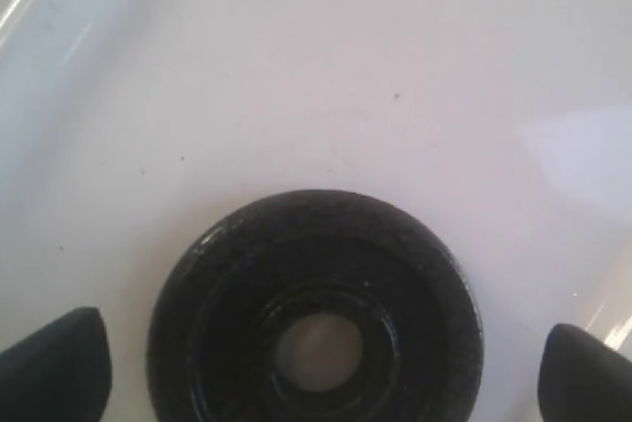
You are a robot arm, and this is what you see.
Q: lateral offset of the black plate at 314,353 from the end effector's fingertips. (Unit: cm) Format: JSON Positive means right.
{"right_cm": -0.6}
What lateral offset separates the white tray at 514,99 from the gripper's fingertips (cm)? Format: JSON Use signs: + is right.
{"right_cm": 5.2}
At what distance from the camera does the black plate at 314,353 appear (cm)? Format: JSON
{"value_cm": 14.9}
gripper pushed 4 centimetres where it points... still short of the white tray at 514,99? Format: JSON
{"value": true}
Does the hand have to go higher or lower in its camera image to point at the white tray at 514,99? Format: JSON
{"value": "up"}
